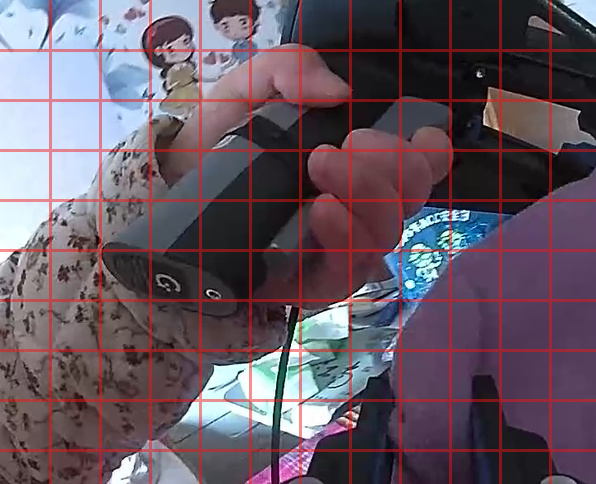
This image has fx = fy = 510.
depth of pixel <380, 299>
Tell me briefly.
Estimated at 1.13 m.
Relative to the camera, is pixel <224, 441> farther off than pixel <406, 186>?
yes
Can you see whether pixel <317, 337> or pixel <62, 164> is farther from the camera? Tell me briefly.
That's pixel <62, 164>.
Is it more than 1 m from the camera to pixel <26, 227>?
yes
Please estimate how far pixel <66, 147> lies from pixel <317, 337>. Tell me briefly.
Estimated: 1.14 m.
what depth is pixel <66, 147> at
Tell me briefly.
Roughly 1.58 m.
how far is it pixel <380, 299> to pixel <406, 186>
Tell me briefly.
~1.00 m
